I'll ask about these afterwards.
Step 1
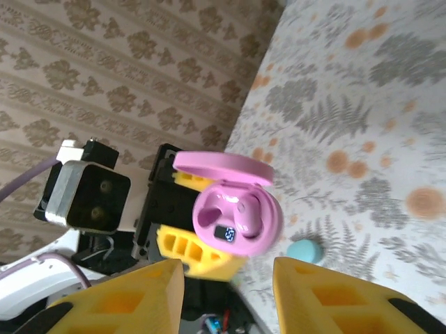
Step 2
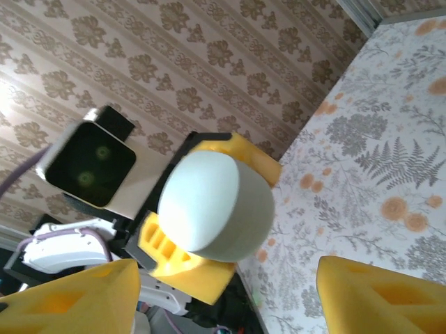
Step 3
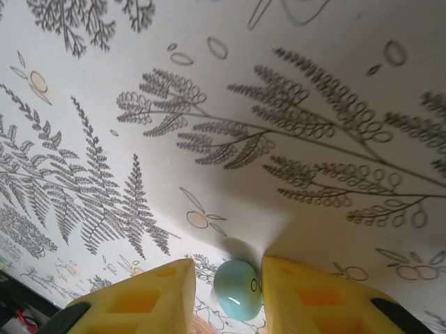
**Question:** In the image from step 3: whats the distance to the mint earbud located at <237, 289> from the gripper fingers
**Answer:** It's 7 mm.

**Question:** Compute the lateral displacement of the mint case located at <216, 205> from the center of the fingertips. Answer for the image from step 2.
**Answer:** It's 4 mm to the left.

